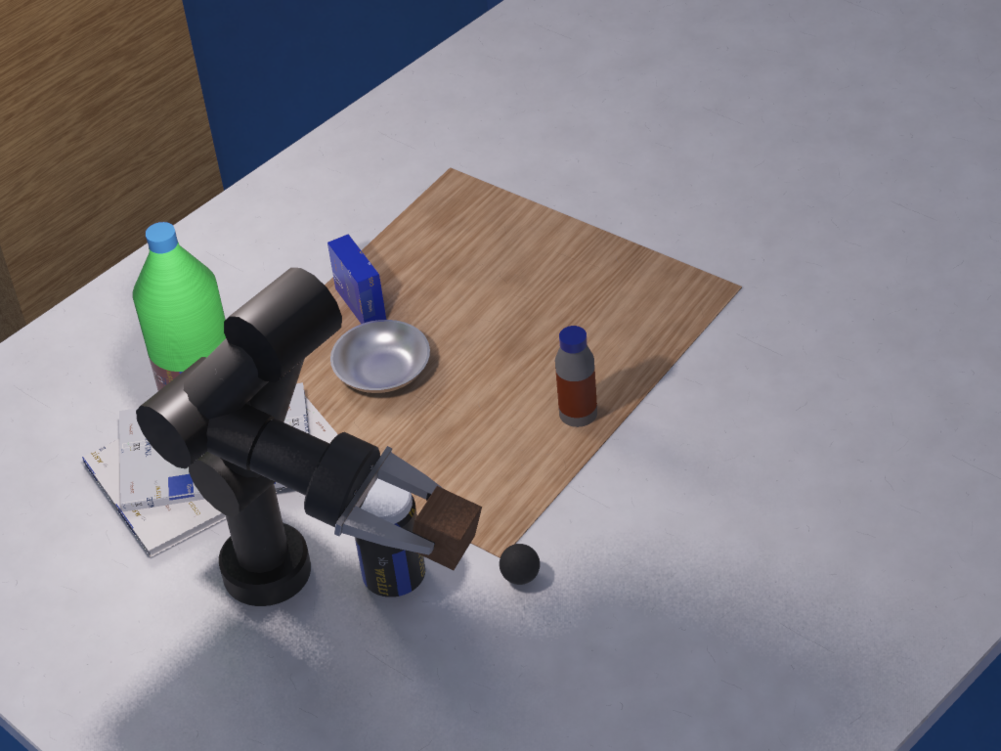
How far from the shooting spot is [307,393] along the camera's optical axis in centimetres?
242.4

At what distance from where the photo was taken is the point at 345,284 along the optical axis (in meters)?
2.489

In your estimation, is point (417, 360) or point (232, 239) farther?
point (232, 239)

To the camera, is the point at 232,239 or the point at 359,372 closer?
the point at 359,372

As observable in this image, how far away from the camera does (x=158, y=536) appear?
2.271m

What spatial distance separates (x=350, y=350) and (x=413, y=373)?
8.3cm

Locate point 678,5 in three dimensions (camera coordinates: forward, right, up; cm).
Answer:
(290.2, 24.6, 50.9)

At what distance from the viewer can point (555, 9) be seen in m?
2.917

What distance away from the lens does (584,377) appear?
2.302 metres

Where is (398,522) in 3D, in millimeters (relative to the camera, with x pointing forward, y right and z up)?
(2129, -103, -149)

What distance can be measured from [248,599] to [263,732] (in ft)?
0.532

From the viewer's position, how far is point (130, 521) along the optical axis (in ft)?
7.511

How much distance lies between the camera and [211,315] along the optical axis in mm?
2179

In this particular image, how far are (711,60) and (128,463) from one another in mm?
986

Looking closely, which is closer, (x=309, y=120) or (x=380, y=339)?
(x=380, y=339)

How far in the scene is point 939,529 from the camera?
2.215m

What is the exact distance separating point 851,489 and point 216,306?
2.306 ft
